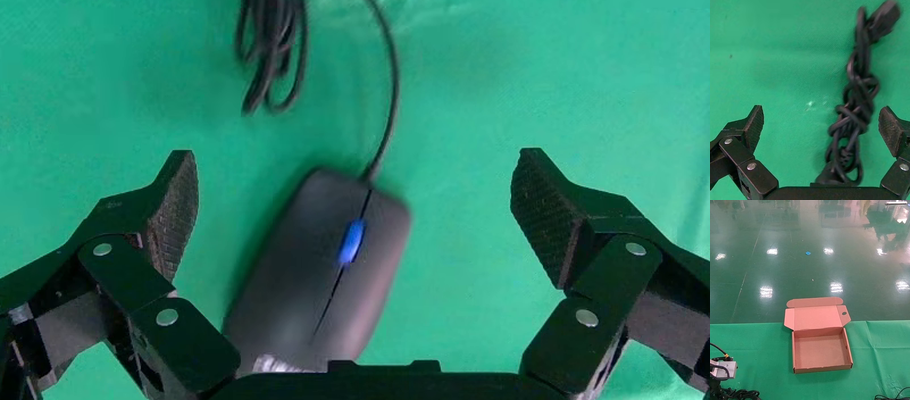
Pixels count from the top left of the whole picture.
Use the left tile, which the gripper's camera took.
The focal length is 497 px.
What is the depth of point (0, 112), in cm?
17.9
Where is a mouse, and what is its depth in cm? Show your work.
Pixel: (323, 273)
Edges: (258, 255), (378, 317)
Size in pixels = sqrt((378 - 258)**2 + (317 - 255)**2) = 135 px
Physical size ~ 5.7 cm
Distance from the camera = focal length * physical size / size in pixels = 497 * 5.7 / 135 = 21.0 cm
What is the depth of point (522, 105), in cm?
21.7
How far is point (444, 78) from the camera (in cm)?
20.7
